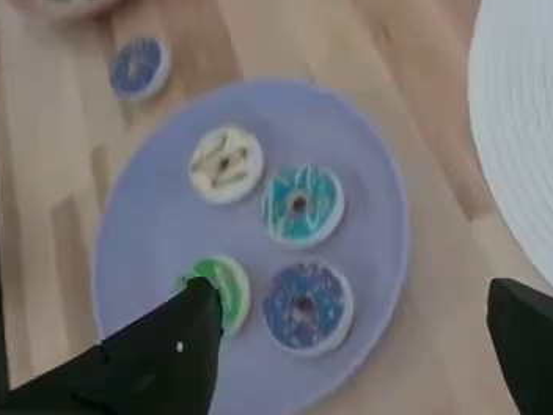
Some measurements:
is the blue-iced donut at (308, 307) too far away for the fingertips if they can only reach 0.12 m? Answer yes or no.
yes
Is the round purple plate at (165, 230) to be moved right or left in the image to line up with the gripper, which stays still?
right
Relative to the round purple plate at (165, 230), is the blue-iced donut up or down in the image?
down
